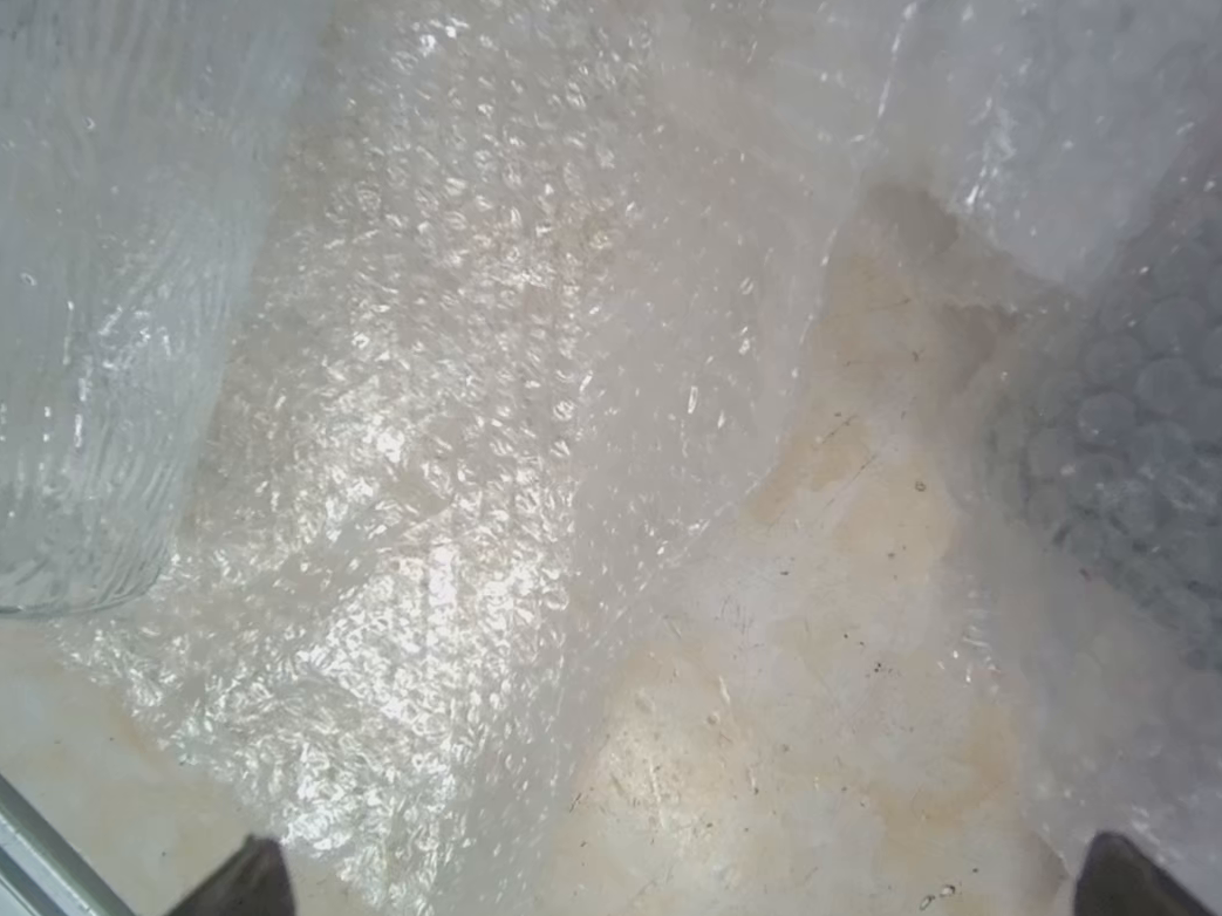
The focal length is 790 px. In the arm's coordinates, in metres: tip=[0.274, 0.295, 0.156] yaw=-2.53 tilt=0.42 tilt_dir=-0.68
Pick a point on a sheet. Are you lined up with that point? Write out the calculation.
Sheet: pixel (487, 267)
Spot straight below the gripper: (752, 543)
Offset right in the image ≈ -0.080 m
Offset up in the image ≈ 0.076 m
Image right, in the arm's axes = (cos(yaw), sin(yaw)) = (cos(-2.53), sin(-2.53)) = (-0.819, -0.574)
Image up, in the arm's axes = (-sin(yaw), cos(yaw)) = (0.574, -0.819)
Move = offset right × image right + offset up × image up = -0.080 × (-0.819, -0.574) + 0.076 × (0.574, -0.819) = (0.109, -0.016) m
New position = tip + move = (0.274, 0.295) + (0.109, -0.016) = (0.383, 0.279) m
Length of the move = √(0.109² + (-0.016)²) = 0.110 m
Lined up (within 0.02 m)? 0.110 ≥ 0.02, so no
